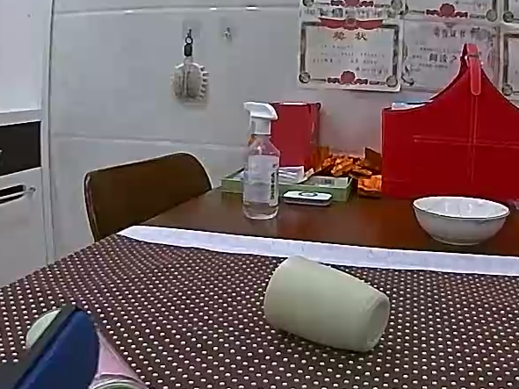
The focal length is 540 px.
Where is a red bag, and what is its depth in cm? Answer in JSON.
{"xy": [464, 145], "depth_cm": 122.6}
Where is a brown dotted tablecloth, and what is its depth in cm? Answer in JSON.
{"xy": [222, 338], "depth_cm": 51.8}
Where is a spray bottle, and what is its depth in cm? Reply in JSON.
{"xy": [261, 171], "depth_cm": 102.3}
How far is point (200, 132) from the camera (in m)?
1.548
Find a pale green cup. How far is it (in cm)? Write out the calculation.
Location: (323, 317)
Edges: (268, 285), (385, 329)
Apparent span = √((385 - 268)² + (329 - 285)²) = 125 px
Real span ≈ 12.1 cm
Distance from the camera = focal length · real span / apparent span = 540 · 12.1 / 125 = 52.3 cm
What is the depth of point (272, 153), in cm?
102.9
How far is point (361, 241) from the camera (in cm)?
89.5
